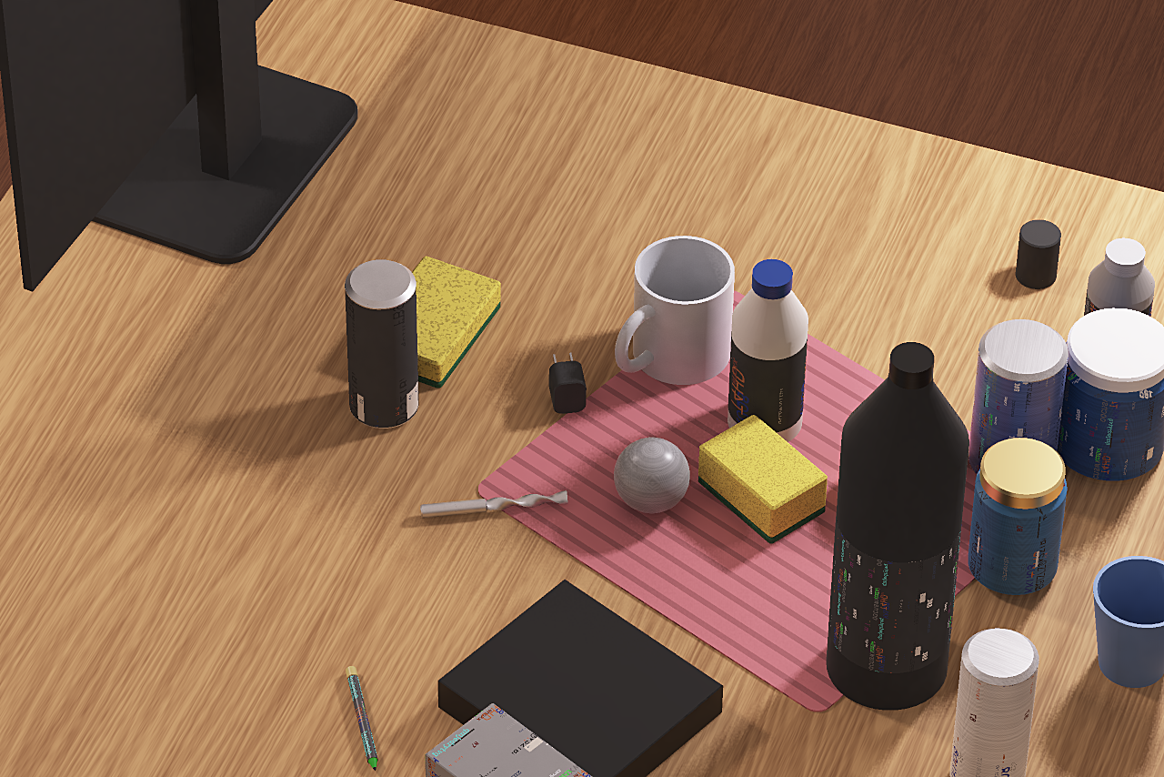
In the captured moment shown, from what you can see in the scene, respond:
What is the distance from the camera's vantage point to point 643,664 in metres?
3.258

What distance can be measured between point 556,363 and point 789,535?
0.231 metres

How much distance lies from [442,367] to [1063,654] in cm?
53.3

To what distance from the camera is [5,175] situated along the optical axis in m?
5.081

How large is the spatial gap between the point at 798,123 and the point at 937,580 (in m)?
0.646

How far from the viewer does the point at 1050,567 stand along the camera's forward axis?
3.336 meters

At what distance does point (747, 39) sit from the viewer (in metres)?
5.258

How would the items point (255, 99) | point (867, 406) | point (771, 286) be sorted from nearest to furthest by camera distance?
point (867, 406), point (771, 286), point (255, 99)

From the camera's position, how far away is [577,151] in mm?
3695

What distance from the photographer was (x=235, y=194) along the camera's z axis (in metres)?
3.640

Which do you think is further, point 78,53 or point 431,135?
point 431,135

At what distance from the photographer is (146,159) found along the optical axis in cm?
366.8

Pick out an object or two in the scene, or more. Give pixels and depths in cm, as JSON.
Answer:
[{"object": "pen", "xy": [362, 716], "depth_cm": 325.1}]

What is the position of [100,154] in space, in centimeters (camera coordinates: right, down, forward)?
(-36.8, -17.9, 347.4)

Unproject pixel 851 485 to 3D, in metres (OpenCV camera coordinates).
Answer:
(0.186, 0.067, 3.133)

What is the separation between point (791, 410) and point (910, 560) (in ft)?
1.003

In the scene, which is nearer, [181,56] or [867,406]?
[867,406]

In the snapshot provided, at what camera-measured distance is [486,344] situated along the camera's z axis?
3534 mm
